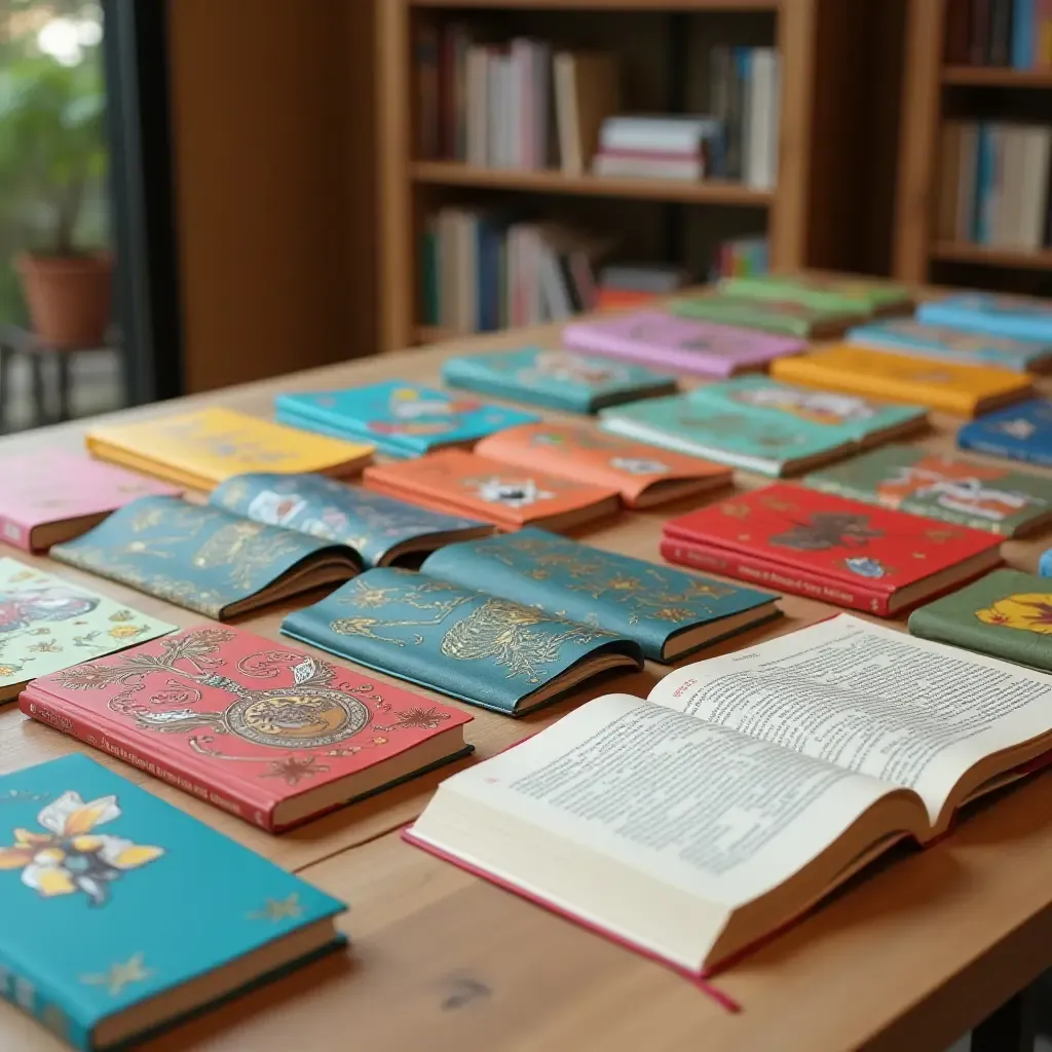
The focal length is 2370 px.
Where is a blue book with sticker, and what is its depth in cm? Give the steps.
Position in the image: (399, 415)
Endpoints: (274, 409), (535, 422)
Size in pixels = √((535 - 274)² + (422 - 409)²) = 261 px
Real size ≈ 19.7 cm
Depth = focal length · real size / size in pixels = 2370 · 19.7 / 261 = 178.9 cm
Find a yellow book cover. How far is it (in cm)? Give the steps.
Position in the image: (222, 447)
Endpoints: (87, 443), (371, 451)
Size in pixels = √((371 - 87)² + (451 - 443)²) = 284 px
Real size ≈ 20.3 cm
Depth = focal length · real size / size in pixels = 2370 · 20.3 / 284 = 169.4 cm
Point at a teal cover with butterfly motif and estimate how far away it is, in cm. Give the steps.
Position in the image: (457, 640)
Endpoints: (291, 614), (641, 665)
Size in pixels = √((641 - 291)² + (665 - 614)²) = 354 px
Real size ≈ 20.0 cm
Depth = focal length · real size / size in pixels = 2370 · 20.0 / 354 = 133.9 cm
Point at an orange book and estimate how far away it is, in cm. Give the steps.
Position in the image: (906, 378)
Endpoints: (772, 363), (1030, 392)
Size in pixels = √((1030 - 772)² + (392 - 363)²) = 260 px
Real size ≈ 21.1 cm
Depth = focal length · real size / size in pixels = 2370 · 21.1 / 260 = 192.3 cm
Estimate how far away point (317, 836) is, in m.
1.180
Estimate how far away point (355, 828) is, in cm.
118.7
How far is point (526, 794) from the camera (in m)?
1.177
